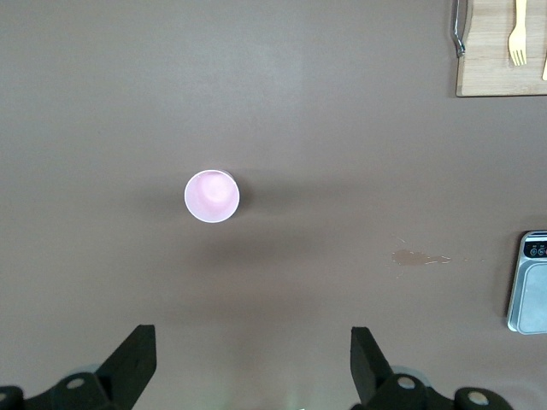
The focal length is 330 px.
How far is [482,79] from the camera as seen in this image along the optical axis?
0.519m

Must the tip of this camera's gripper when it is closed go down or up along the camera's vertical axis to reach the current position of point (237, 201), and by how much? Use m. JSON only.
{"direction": "up", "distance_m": 0.074}

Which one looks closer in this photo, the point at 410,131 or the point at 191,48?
the point at 191,48

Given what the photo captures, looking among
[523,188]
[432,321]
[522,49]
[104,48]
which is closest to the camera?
[104,48]

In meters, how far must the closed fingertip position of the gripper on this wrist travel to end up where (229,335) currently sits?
0.486

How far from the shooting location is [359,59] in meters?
0.505

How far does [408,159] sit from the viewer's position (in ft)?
1.808

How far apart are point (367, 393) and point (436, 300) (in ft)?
1.904

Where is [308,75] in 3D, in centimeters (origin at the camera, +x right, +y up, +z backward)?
(4.9, 20.4, -50.6)

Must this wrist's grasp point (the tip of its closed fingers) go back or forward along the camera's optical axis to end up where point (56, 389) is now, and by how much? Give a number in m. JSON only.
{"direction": "back", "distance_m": 0.064}

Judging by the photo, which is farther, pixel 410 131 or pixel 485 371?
pixel 485 371

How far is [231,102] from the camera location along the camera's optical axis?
50.9 cm

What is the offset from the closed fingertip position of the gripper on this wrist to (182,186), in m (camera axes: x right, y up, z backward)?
(-0.141, 0.098, -0.373)

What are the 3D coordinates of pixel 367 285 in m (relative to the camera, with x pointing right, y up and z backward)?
(0.168, -0.141, -0.606)

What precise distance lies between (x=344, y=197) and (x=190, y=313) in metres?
0.342

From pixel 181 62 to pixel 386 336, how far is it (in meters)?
0.603

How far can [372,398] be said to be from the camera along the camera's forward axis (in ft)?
0.331

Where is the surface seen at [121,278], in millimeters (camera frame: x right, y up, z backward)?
(-267, -121, -569)

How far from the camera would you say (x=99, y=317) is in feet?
1.918

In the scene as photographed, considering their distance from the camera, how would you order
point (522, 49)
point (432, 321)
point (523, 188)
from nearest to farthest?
point (522, 49)
point (523, 188)
point (432, 321)

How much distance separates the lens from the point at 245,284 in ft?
1.931

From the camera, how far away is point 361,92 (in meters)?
0.518

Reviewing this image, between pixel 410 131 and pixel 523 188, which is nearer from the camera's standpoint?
pixel 410 131

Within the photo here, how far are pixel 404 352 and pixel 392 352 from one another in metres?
0.024

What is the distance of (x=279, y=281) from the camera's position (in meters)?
0.591

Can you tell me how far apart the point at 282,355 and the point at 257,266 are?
7.54 inches

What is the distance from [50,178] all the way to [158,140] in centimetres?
18.2
